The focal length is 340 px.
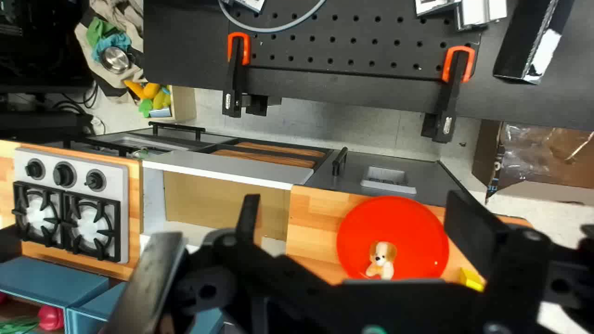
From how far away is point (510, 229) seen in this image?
0.383 ft

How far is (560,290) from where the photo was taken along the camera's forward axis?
0.111 metres

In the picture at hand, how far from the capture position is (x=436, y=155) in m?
1.160

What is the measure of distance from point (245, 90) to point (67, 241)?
0.585 m

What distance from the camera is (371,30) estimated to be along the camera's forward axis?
55.4cm

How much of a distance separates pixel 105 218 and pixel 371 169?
64.2cm

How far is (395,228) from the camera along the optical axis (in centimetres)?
59.4

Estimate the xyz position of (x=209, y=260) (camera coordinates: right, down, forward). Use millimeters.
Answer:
(-29, 30, 113)

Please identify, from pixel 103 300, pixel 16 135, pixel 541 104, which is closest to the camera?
pixel 541 104

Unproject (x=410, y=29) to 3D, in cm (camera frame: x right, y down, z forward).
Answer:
(17.7, -22.0, 53.9)

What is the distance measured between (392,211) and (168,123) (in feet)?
3.635

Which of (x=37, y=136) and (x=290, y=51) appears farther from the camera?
(x=37, y=136)

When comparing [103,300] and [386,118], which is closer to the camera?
[103,300]

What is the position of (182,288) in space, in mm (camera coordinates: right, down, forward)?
(-34, 35, 99)

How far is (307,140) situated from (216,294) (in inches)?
46.83

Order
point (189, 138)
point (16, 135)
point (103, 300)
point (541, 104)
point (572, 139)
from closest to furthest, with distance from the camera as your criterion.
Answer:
point (541, 104) → point (103, 300) → point (572, 139) → point (189, 138) → point (16, 135)

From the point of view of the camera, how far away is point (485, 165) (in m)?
0.946

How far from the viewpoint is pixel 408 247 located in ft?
1.952

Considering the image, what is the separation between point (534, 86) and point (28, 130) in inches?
70.36

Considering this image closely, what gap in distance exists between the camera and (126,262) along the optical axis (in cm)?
81.0

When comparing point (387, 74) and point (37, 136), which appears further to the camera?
point (37, 136)

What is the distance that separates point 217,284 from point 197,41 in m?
0.635

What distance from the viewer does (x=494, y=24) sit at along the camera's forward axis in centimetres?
51.4
